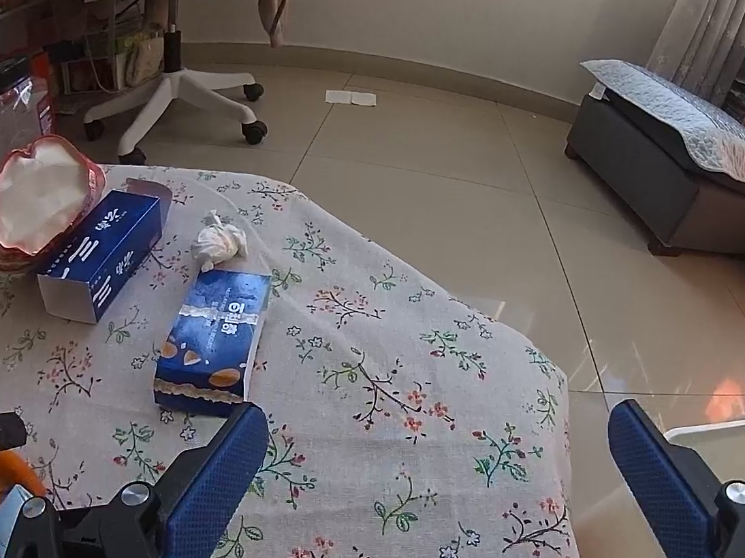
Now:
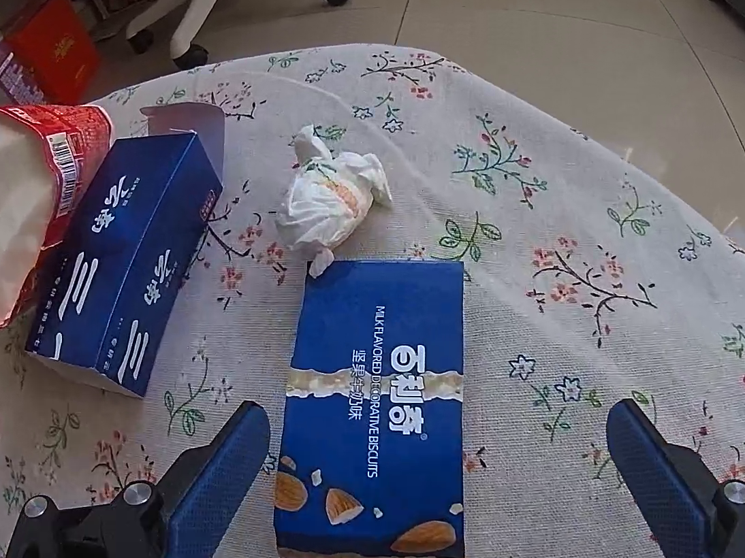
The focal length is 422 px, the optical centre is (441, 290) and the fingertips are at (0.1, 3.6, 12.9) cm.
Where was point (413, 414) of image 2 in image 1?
[232, 327]
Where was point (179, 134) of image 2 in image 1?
[149, 197]
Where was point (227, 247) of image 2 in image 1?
[160, 263]
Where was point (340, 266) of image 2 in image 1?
[215, 271]
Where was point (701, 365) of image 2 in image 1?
[400, 343]
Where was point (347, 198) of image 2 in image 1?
[225, 242]
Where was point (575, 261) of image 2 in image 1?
[340, 297]
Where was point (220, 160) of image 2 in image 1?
[164, 222]
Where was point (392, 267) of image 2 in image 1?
[238, 273]
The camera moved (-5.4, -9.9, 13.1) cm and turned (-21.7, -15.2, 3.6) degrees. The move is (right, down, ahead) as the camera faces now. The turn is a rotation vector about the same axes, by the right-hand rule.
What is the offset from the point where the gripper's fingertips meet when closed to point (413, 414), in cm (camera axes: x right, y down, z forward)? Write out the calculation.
In image 1: (232, 327)
Lens distortion: large, but it mostly cancels out here
Without the rotation = (232, 327) rotated by (21.7, 15.2, -3.6) degrees = (352, 176)
Disparity in y = 176 - 414 = -238 px
Pixels from centre = 176 - 290 = -114 px
Depth = (focal length * move down - pixels from centre * move ahead) / disparity = (422 * (-9.9) - (-114) * 13.1) / (-238) = (-4177.8 - (-1493.4)) / (-238) = -2684.4 / (-238) = 11.3 cm
Right of the camera = (x - centre x) * depth / focal length = (413 - 441) * 11.3 / 422 = -0.7 cm
Down from the camera = (y - centre y) * depth / focal length = (414 - 290) * 11.3 / 422 = 3.3 cm
Offset = (right, down, depth) - fingertips = (-0.7, 3.3, 11.3) - (0.1, 3.6, 12.9) = (-0.8, -0.3, -1.6) cm
Between the fingers? yes
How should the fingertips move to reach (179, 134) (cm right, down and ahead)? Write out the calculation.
In image 1: (149, 197)
Lens distortion: too large to triangulate
Depth by eye ~ 14.1 cm
Right of the camera ~ -10.8 cm
Down from the camera ~ -6.5 cm
Offset = (right, down, depth) - fingertips = (-10.8, -6.5, 14.1) - (0.1, 3.6, 12.9) = (-10.9, -10.1, 1.2) cm
Between the fingers? no
